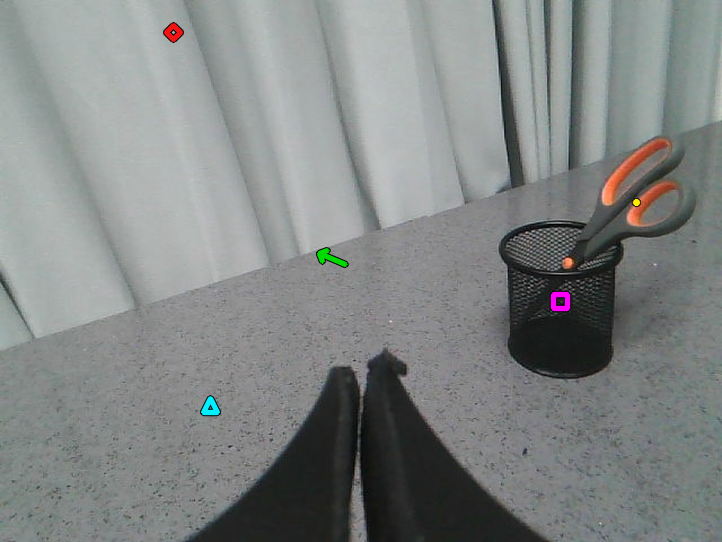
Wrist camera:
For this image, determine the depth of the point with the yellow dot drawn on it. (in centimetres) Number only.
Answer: 40.6
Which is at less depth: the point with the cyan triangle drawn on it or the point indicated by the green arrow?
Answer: point with the cyan triangle drawn on it
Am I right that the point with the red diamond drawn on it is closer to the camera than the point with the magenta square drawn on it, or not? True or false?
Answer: False
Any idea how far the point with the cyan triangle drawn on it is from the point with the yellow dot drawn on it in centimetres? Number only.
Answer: 36.9
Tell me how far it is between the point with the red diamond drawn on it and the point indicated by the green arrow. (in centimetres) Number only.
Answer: 29.3
